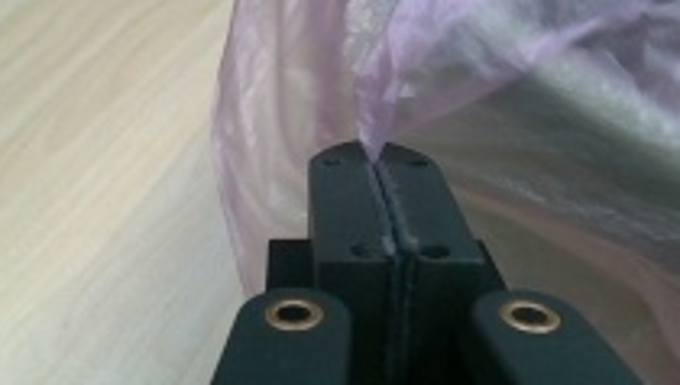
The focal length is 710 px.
Say which is more distant from the camera: the surface at (199,315) or the surface at (134,98). Answer in a sentence. The surface at (134,98) is deeper.
checking depth order, the surface at (37,373) or the surface at (377,373) nearer the camera? Tell me briefly. Should be the surface at (377,373).
what is distance of the surface at (118,98) to the camera
Tell me briefly. Depth: 35.5 cm.
Distance of the surface at (63,237) from the lens? Tell me briefly. 30.2 cm or so.
Depth to the surface at (105,234), please. Answer in a sentence. I'd estimate 30.4 cm.
